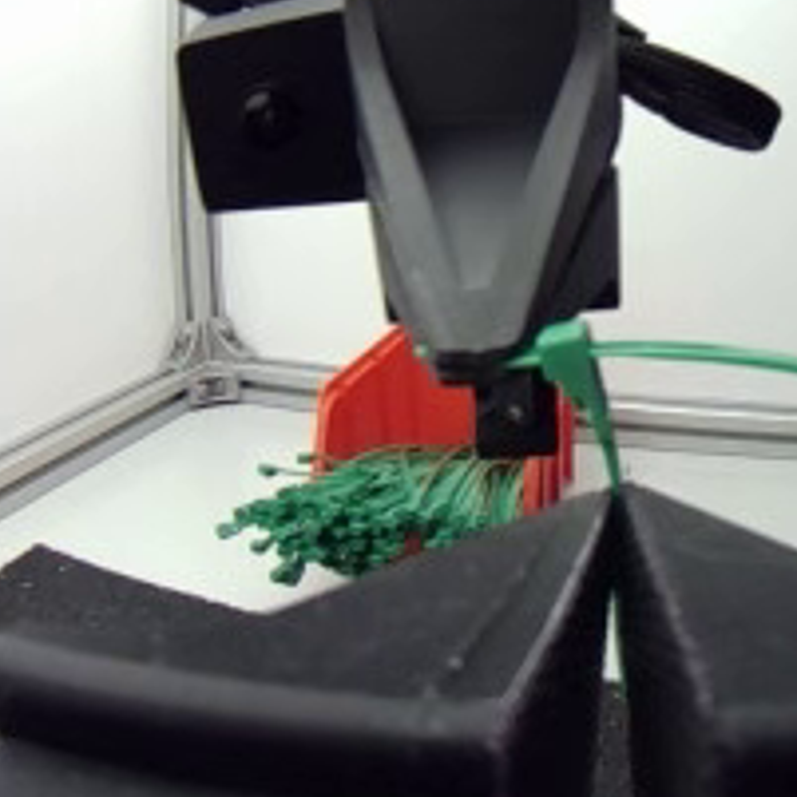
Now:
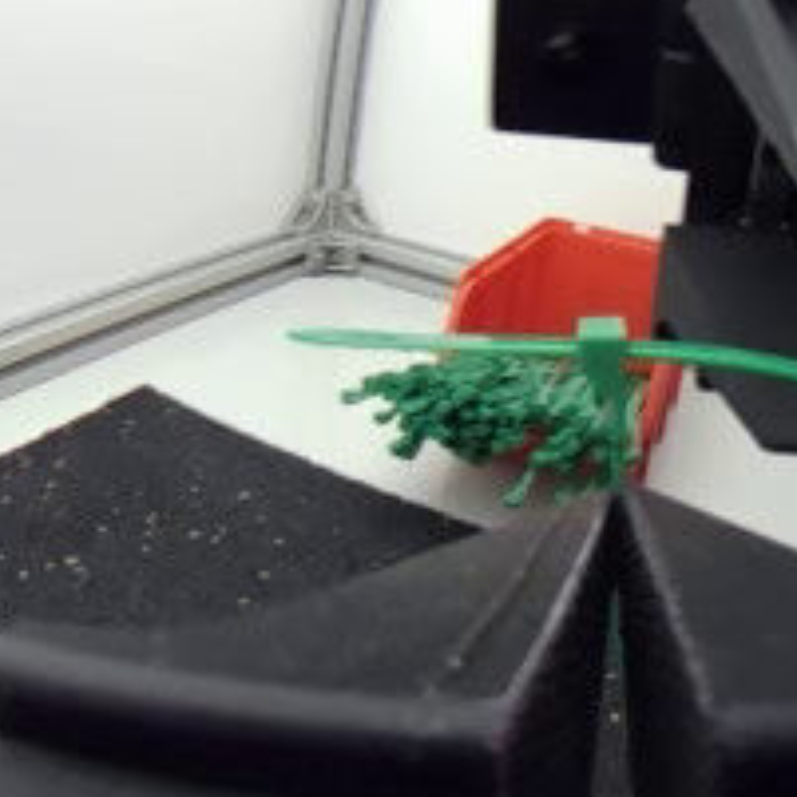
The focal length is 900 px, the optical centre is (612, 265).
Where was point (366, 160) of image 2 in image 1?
[233, 284]
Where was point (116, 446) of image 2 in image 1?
[15, 609]
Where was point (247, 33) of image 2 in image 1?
[92, 175]
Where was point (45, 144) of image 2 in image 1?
out of view
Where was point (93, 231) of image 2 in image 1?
out of view
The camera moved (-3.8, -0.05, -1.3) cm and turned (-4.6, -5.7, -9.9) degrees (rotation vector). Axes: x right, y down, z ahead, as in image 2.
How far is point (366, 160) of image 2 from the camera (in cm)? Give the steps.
Match in image 1: (233, 284)
Lens distortion: too large to triangulate
Depth by eye ≈ 92.8 cm
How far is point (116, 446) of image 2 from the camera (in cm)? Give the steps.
Match in image 1: (15, 609)
Lens distortion: too large to triangulate
Depth by eye ≈ 49.2 cm
